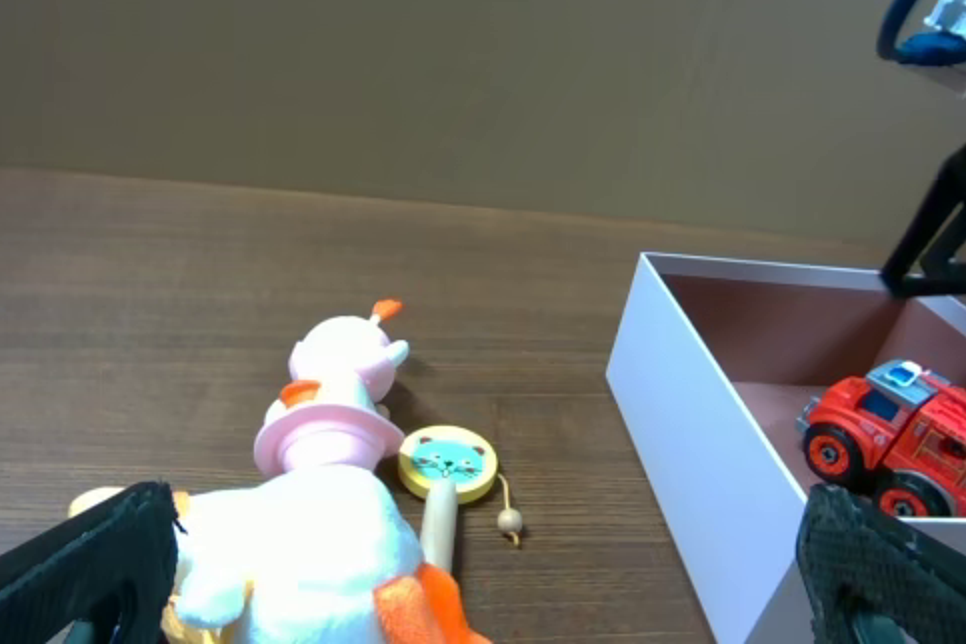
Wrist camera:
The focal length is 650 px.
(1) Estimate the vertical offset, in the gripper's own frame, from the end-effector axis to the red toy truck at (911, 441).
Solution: 143 mm down
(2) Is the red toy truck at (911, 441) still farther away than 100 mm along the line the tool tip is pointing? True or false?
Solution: true
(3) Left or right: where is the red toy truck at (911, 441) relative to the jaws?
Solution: right
